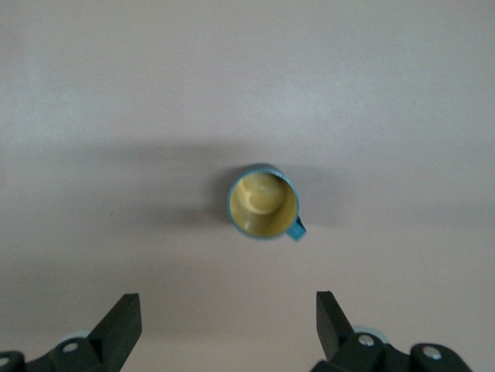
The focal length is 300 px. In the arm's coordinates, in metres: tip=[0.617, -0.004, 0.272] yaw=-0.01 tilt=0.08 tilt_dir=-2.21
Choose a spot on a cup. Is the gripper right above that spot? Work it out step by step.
Cup: pixel (264, 199)
Going straight down, the gripper lands at: (248, 194)
Error right in the picture ≈ 0.022 m
Error up in the picture ≈ -0.008 m
Picture right, in the arm's axes = (cos(yaw), sin(yaw)) = (cos(-0.01), sin(-0.01)) = (1.000, -0.010)
Picture up, in the arm's axes = (-sin(yaw), cos(yaw)) = (0.010, 1.000)
Move = error right · picture right + error up · picture up = 0.022 · (1.000, -0.010) + (-0.008) · (0.010, 1.000) = (0.022, -0.008) m
New position = tip + move = (0.617, -0.004) + (0.022, -0.008) = (0.639, -0.012) m
Distance to move = √(0.022² + (-0.008)²) = 0.023 m
Lined up (within 0.02 m)? 0.023 ≥ 0.02, so no
